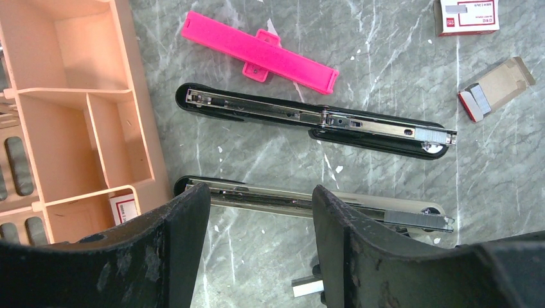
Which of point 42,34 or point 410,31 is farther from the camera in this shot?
point 410,31

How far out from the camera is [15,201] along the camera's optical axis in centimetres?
26.6

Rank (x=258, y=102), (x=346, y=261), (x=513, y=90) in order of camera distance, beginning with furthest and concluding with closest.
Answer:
1. (x=513, y=90)
2. (x=258, y=102)
3. (x=346, y=261)

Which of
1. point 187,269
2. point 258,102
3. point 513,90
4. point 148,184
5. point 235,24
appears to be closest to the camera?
point 187,269

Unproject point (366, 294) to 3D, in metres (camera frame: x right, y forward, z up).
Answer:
(0.023, 0.066, -0.033)

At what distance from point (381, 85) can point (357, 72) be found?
3.0cm

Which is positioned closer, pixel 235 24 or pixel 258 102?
pixel 258 102

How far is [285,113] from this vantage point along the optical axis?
26.9 cm

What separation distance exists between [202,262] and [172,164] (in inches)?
4.21

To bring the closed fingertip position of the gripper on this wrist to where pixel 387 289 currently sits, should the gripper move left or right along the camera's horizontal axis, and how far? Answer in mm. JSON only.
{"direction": "right", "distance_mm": 30}

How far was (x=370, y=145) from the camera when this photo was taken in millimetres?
298

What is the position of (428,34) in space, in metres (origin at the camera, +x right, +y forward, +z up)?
(0.176, 0.309, 0.136)

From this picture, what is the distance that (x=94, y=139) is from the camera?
26.4 centimetres

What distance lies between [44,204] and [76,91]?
0.281 feet

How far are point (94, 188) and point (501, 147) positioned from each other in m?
0.438

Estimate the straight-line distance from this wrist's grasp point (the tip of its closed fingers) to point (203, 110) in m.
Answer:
0.144

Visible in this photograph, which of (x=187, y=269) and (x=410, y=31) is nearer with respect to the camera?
(x=187, y=269)

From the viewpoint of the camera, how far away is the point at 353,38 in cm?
30.1

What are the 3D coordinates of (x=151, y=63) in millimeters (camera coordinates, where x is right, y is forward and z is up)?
(-123, 281, 95)

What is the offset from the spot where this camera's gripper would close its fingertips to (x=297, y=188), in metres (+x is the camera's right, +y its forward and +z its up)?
(0.034, 0.148, -0.017)

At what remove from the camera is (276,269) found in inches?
11.65

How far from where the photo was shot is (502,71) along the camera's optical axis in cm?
31.7

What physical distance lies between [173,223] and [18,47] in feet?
0.685

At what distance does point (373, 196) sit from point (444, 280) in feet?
0.910

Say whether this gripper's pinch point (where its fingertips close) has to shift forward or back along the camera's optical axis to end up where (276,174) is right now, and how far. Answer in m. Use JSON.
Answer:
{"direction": "forward", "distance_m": 0.145}

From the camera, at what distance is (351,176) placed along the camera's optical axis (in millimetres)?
302

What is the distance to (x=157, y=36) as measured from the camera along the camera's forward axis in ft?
0.923
